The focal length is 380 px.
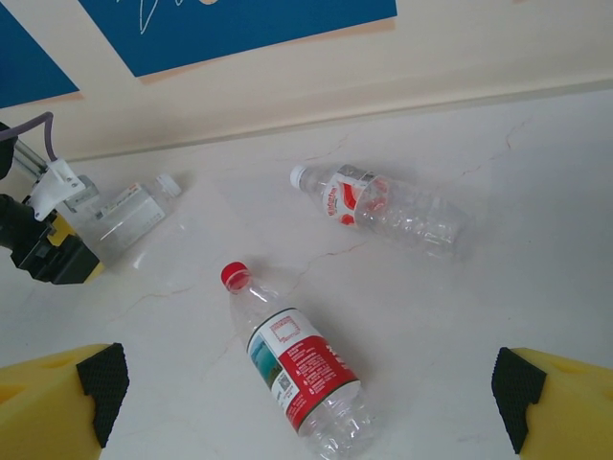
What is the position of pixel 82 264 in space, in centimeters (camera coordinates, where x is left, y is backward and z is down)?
(27.7, -46.7, 4.2)

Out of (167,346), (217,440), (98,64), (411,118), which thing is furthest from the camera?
(98,64)

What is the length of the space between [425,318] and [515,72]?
0.362 meters

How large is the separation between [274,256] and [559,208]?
319 mm

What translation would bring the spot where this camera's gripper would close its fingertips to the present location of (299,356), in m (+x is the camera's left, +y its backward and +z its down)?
(0.006, -0.229, 0.075)

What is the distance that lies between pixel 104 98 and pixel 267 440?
61.3 cm

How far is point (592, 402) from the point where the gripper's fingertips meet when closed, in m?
0.057

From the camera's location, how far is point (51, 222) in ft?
1.532

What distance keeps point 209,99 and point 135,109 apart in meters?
0.152

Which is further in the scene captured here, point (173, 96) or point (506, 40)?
point (173, 96)

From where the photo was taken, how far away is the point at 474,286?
0.371 metres

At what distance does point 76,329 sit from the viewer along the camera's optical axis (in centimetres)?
50.2

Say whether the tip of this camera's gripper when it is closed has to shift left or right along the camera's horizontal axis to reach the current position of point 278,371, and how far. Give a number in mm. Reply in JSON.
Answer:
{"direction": "left", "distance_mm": 24}

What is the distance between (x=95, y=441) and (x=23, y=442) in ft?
0.075

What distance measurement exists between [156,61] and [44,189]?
251 mm

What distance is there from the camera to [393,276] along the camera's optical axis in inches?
15.91

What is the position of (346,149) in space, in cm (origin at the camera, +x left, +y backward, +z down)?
(-6.0, -54.0, -11.6)

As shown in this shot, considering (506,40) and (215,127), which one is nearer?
(506,40)

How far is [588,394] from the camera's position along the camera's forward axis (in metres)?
0.067

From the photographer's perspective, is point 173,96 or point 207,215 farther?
point 173,96

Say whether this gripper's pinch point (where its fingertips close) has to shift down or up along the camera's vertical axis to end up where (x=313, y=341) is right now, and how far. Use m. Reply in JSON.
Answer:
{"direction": "down", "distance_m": 0.066}

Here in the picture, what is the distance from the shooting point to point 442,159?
474mm

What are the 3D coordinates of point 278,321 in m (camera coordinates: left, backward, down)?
(0.024, -0.349, 0.085)

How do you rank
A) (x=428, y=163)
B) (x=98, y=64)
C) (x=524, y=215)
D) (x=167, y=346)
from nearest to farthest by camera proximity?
(x=524, y=215) < (x=167, y=346) < (x=428, y=163) < (x=98, y=64)

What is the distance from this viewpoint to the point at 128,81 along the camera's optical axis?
0.615 metres

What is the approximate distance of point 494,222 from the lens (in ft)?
1.320

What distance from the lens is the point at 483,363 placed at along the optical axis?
329 millimetres
